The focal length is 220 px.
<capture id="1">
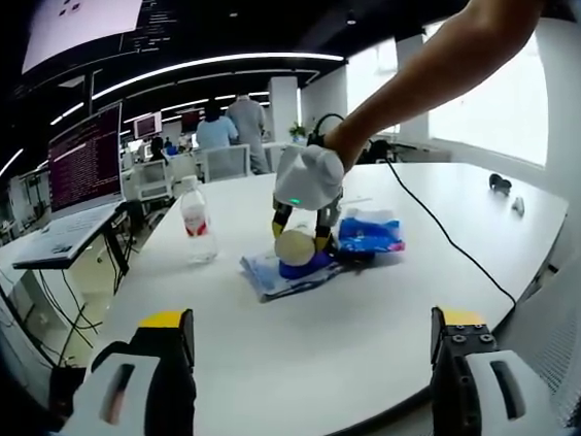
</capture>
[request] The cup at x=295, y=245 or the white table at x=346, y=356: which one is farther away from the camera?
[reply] cup
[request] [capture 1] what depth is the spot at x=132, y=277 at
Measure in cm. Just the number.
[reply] 38.1
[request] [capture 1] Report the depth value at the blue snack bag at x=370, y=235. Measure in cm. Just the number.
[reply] 40.2
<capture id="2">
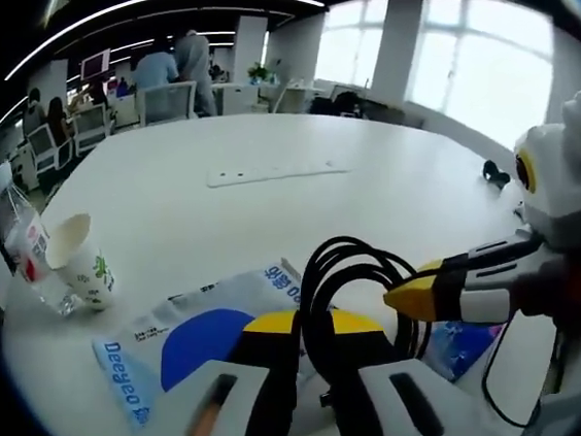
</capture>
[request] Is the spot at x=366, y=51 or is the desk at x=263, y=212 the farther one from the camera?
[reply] spot at x=366, y=51
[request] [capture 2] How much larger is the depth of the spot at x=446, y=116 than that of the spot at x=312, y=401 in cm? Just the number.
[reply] 167.9
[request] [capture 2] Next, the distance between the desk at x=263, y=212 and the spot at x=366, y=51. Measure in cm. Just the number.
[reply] 361.0
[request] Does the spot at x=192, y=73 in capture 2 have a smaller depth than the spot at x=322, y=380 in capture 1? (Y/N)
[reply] N.
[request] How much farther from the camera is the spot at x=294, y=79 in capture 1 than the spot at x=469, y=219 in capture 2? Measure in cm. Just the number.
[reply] 475.8
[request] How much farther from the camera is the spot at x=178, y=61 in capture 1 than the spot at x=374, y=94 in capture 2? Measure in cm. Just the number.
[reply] 50.2
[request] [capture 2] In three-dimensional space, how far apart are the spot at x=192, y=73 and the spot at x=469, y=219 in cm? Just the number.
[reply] 255.7
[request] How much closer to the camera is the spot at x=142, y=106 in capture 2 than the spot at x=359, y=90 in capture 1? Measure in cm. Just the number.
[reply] 260.8
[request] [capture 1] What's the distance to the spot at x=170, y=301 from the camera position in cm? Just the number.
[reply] 32.1
